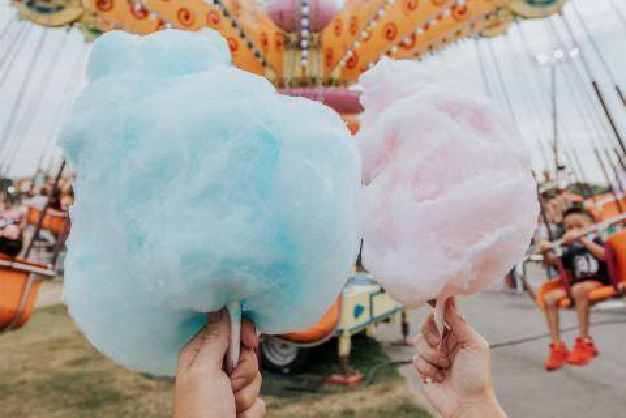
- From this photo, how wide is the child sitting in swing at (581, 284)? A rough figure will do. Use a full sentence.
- The child sitting in swing at (581, 284) is roughly 0.4 m across.
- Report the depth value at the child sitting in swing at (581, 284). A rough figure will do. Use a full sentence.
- From where the picture was taken, the child sitting in swing at (581, 284) is about 4.2 m away.
